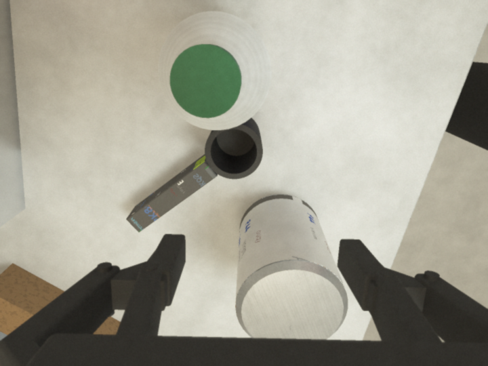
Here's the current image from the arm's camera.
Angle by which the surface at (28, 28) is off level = 0 degrees
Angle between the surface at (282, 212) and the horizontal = 90 degrees
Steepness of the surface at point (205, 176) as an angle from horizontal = 0 degrees
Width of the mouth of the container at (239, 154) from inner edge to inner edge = 0.034 m
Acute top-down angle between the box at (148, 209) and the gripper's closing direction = 39 degrees
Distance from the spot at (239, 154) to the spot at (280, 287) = 0.122 m
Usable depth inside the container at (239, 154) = 0.043 m
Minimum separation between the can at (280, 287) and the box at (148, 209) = 0.045 m
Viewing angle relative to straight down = 22 degrees
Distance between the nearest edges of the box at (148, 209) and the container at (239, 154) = 0.006 m
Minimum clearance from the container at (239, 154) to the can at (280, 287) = 0.039 m
